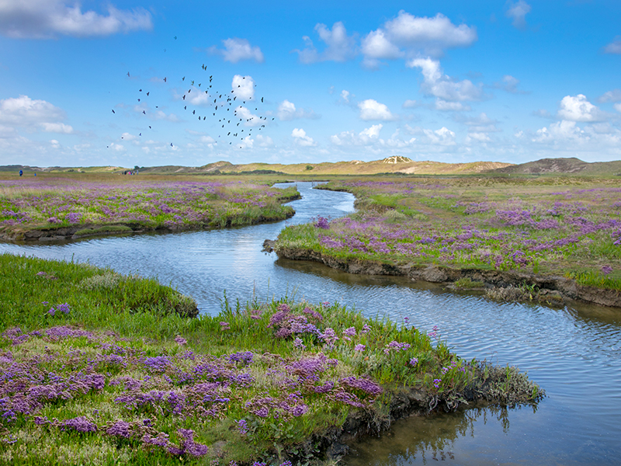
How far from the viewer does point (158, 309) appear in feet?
40.9

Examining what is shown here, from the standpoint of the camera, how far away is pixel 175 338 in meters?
9.19

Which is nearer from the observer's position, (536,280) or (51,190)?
(536,280)

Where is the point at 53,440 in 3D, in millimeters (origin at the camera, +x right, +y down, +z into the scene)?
(-3319, 2686, 5328)

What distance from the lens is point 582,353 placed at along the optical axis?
11125mm

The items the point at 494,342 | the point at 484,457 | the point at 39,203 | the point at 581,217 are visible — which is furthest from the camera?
the point at 39,203

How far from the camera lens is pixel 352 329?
30.4ft

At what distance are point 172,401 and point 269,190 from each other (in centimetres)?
5835

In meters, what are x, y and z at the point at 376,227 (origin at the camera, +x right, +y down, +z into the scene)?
(4.18, -0.32, 26.27)

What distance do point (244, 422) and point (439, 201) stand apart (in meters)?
41.9

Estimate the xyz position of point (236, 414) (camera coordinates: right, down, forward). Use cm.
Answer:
(-115, 282, 641)

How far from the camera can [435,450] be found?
692 centimetres

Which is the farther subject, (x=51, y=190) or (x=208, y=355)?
(x=51, y=190)

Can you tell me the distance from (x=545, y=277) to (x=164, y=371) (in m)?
15.2

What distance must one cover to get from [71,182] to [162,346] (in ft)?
190

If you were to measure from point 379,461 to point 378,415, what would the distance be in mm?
844

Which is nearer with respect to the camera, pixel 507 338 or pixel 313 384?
pixel 313 384

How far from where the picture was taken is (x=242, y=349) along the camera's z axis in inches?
355

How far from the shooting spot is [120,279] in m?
14.1

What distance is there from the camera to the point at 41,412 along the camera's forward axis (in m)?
6.01

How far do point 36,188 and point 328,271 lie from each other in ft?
128

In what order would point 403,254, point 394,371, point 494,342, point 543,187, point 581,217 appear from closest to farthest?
1. point 394,371
2. point 494,342
3. point 403,254
4. point 581,217
5. point 543,187

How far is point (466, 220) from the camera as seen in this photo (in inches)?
1225
